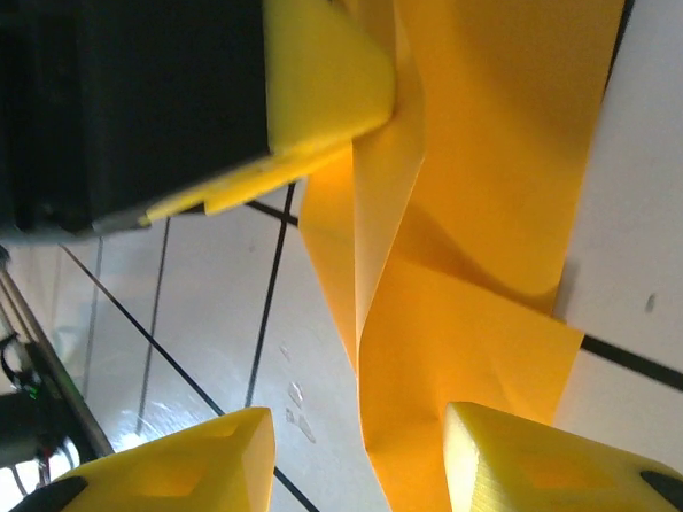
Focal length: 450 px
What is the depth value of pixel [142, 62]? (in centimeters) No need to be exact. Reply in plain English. About 8 centimeters.
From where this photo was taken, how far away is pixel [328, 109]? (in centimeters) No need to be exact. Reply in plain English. Looks like 9 centimeters.
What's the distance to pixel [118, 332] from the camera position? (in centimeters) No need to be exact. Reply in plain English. Roughly 30 centimeters from the viewpoint.
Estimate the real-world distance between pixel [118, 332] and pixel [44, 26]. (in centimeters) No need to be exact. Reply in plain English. I'd say 26 centimeters.
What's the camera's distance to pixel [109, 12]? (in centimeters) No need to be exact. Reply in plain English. Around 8 centimeters.
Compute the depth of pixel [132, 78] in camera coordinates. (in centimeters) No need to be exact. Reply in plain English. Around 8 centimeters.
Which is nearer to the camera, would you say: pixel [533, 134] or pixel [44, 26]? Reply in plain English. Pixel [44, 26] is nearer the lens.
